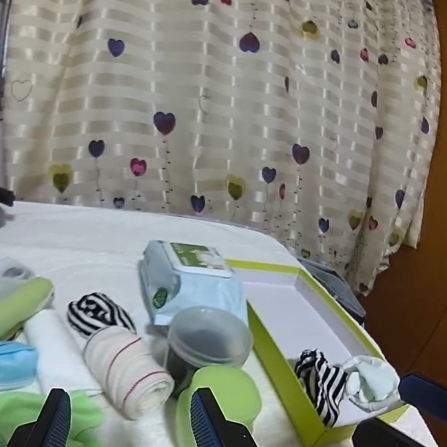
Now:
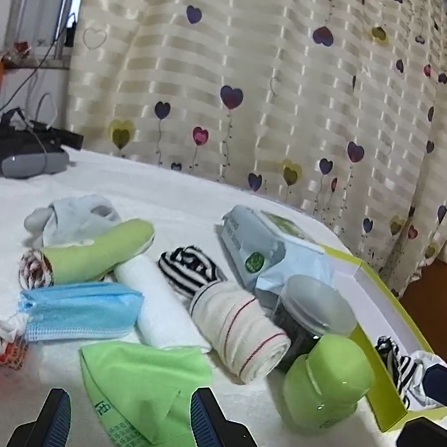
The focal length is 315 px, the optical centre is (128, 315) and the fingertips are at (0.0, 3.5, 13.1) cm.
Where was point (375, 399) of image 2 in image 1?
[297, 417]
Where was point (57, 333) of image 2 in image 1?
out of view
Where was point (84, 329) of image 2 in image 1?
out of view
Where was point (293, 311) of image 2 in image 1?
[174, 346]
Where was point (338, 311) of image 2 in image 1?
[223, 339]
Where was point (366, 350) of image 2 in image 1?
[274, 371]
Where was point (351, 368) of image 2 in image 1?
[234, 397]
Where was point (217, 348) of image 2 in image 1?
[105, 390]
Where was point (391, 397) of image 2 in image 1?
[309, 415]
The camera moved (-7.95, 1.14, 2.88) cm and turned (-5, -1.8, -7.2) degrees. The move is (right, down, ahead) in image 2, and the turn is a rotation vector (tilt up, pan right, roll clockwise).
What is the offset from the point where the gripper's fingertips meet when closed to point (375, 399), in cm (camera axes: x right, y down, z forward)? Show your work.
Match in image 1: (297, 417)
Lens distortion: too large to triangulate
Estimated depth: about 21.2 cm
Right of the camera: about 22.3 cm
Down from the camera: about 7.6 cm
From the fingertips = (right, down, depth) - fingertips = (22.3, 7.6, 21.2) - (0.0, 3.5, 13.1) = (22.3, 4.1, 8.1) cm
Would the fingertips close on that exact spot? no
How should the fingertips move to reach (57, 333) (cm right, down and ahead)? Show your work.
Match in image 1: out of view, so can't triangulate
Estimated depth: about 19.5 cm
Right of the camera = (x - centre x) * depth / focal length = (57 - 128) * 19.5 / 315 = -4.4 cm
Down from the camera = (y - centre y) * depth / focal length = (333 - 315) * 19.5 / 315 = 1.1 cm
From the fingertips = (right, down, depth) - fingertips = (-4.4, 1.1, 19.5) - (0.0, 3.5, 13.1) = (-4.4, -2.4, 6.4) cm
Would the fingertips close on that exact spot? no
